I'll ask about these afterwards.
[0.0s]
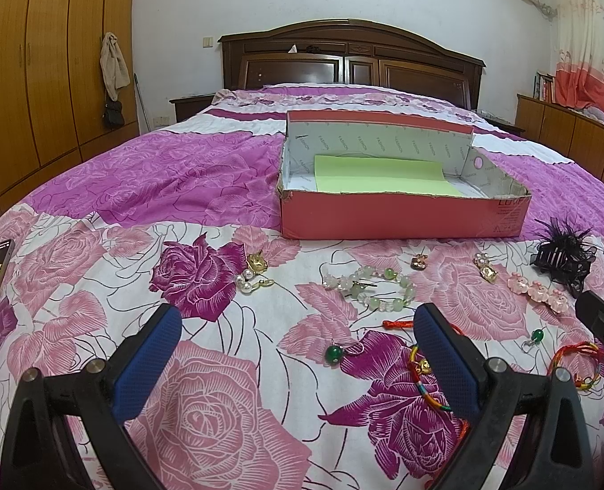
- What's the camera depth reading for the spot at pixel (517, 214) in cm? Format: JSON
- {"value_cm": 22.5}
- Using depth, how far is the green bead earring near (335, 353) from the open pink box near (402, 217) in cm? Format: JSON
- {"value_cm": 13.3}
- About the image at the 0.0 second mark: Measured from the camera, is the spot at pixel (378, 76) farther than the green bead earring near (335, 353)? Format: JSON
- {"value": true}
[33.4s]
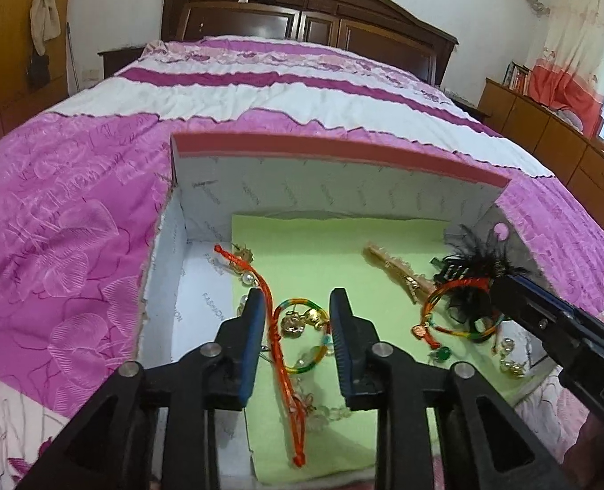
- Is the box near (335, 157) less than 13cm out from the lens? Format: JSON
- {"value": false}
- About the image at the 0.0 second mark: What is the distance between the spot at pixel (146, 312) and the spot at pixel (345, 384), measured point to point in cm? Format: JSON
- {"value_cm": 13.1}
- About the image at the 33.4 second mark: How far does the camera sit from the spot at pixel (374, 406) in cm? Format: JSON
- {"value_cm": 6.6}
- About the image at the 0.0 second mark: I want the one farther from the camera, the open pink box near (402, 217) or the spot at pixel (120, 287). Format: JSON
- {"value": "open pink box near (402, 217)"}
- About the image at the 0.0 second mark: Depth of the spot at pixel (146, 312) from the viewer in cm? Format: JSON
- {"value_cm": 15.7}
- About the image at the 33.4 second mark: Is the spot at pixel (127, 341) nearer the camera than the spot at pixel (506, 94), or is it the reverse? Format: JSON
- {"value": "spot at pixel (127, 341)"}
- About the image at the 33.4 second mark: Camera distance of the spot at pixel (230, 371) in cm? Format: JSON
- {"value_cm": 7.2}
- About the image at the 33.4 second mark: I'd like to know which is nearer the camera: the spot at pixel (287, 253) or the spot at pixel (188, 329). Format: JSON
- {"value": "spot at pixel (188, 329)"}
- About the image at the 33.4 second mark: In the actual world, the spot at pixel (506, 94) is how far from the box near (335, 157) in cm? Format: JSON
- {"value_cm": 232.7}
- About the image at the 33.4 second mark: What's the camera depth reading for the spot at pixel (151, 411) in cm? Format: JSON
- {"value_cm": 5.9}
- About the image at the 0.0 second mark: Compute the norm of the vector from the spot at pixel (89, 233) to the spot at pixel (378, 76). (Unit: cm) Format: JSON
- {"value_cm": 197.1}
